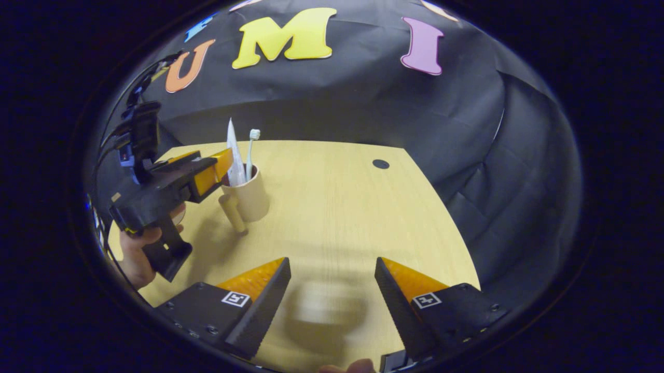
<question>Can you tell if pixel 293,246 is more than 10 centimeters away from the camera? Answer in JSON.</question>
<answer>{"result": true}</answer>
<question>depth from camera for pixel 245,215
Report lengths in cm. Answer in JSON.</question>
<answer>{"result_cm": 28.6}</answer>
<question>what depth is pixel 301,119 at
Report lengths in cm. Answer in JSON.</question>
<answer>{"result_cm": 53.0}</answer>
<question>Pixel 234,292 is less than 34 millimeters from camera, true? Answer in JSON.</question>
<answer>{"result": false}</answer>
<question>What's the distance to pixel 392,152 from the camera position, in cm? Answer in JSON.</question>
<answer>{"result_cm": 57.8}</answer>
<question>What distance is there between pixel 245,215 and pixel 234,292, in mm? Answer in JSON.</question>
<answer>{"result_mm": 241}</answer>
